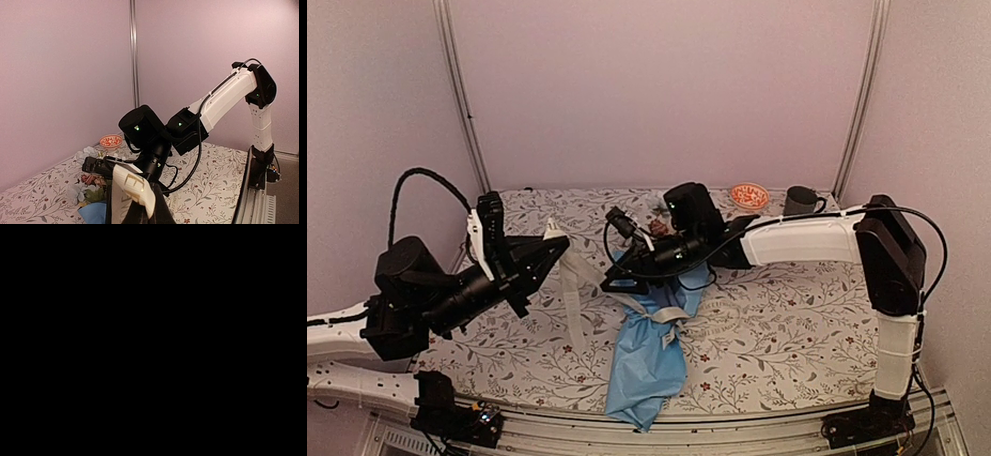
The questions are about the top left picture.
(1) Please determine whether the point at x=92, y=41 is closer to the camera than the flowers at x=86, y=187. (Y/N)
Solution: N.
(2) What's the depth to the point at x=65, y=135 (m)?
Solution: 0.676m.
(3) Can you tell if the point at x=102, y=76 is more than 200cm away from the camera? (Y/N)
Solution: N.
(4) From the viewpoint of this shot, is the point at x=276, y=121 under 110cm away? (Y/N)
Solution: Y.
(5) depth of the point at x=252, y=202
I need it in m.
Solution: 0.382m.
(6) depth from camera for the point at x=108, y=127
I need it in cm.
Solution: 89.9cm.
